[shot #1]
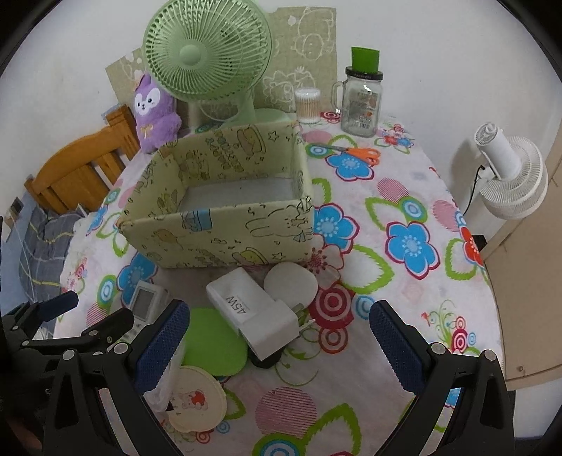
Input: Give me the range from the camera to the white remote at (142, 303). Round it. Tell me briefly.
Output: 0.21 m from the camera.
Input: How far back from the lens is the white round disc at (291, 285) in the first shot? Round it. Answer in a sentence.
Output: It's about 0.22 m away.
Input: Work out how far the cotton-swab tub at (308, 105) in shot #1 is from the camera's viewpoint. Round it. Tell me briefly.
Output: 0.39 m, roughly.
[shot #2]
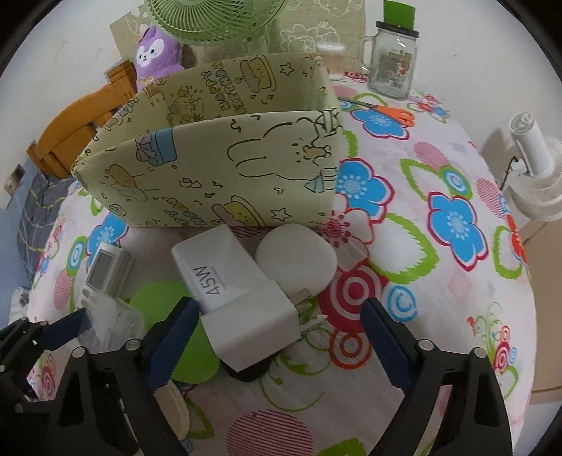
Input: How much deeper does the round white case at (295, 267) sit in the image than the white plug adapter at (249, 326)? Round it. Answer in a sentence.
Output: It's 0.04 m farther away.
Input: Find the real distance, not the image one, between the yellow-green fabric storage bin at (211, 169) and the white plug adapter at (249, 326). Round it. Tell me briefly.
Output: About 0.09 m.
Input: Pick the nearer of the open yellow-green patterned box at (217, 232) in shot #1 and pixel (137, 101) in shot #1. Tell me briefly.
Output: Closer: the open yellow-green patterned box at (217, 232) in shot #1
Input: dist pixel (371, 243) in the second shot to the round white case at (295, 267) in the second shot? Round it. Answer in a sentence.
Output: I'd say 0.06 m.
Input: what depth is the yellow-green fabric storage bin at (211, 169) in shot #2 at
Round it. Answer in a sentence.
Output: I'd say 0.11 m.
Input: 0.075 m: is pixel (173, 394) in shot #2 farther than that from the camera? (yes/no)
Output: yes
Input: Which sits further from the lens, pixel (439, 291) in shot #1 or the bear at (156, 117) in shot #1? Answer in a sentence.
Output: The bear at (156, 117) in shot #1 is deeper.
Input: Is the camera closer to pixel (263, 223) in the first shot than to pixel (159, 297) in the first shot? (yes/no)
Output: yes
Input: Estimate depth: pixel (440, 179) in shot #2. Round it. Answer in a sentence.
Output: That's 0.18 m.
